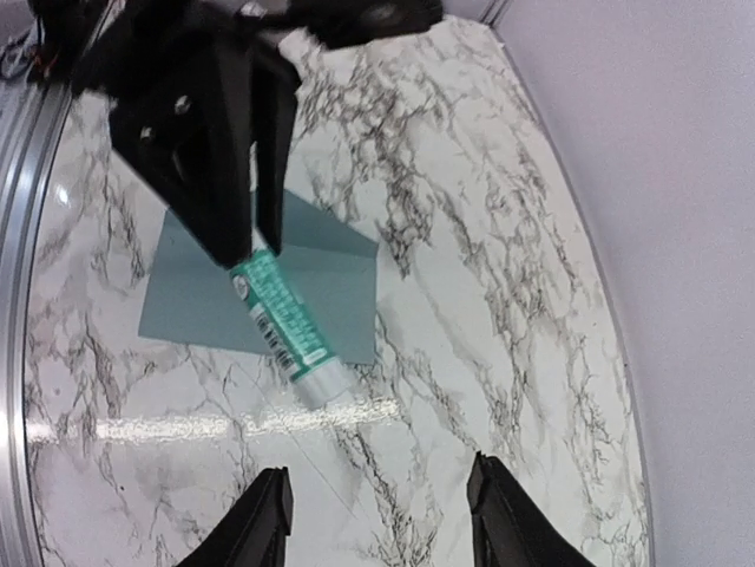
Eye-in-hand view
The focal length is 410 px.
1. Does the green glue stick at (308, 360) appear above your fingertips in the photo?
yes
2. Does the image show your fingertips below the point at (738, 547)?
no
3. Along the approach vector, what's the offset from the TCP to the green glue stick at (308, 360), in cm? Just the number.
5.0
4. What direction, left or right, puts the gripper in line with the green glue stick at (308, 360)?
left
